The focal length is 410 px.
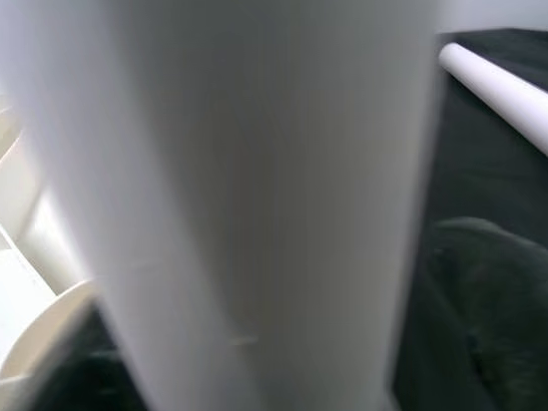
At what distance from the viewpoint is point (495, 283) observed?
64 millimetres

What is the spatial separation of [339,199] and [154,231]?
2.8 cm

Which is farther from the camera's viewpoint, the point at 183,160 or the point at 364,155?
the point at 364,155

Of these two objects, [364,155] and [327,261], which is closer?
[327,261]

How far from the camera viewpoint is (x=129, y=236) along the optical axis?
6.4 centimetres

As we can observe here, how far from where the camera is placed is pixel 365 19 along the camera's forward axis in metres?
0.066

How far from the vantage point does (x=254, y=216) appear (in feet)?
0.182

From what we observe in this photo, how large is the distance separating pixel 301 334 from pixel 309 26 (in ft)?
0.142

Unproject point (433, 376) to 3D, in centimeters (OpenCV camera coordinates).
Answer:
(2.4, 2.6, 6.0)

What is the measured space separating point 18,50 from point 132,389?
0.190 ft

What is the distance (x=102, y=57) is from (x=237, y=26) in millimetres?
21

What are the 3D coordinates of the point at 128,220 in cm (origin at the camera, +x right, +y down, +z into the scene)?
(-2.3, 0.2, 6.4)

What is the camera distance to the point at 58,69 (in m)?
0.064

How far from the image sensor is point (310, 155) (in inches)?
2.32

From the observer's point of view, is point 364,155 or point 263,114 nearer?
point 263,114

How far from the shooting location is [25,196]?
0.222 meters

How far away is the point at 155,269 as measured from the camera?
63mm

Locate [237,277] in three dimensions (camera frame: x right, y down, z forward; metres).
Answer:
(-0.005, 0.010, 0.057)

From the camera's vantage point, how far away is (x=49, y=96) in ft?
0.223

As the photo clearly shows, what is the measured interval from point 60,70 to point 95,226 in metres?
0.026
